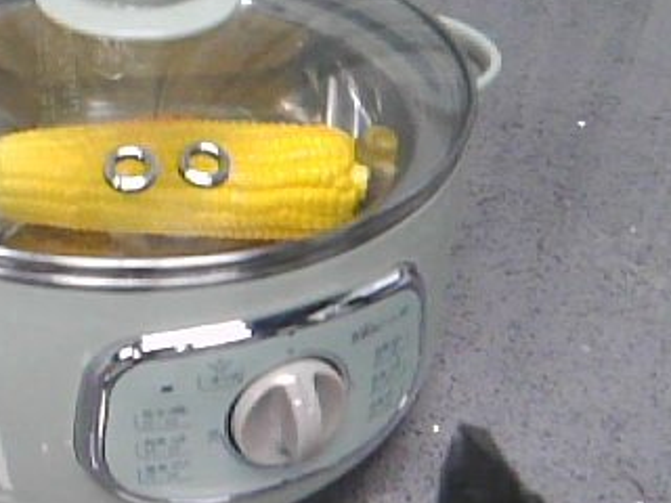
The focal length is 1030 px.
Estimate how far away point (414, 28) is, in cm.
38.9
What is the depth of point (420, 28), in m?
0.387
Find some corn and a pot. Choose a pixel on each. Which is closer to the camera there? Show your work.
Corn: pixel (290, 179), depth ~ 40.0 cm
Pot: pixel (126, 378), depth ~ 29.4 cm
Comparison: 29.4 < 40.0
Answer: pot
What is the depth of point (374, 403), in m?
0.338
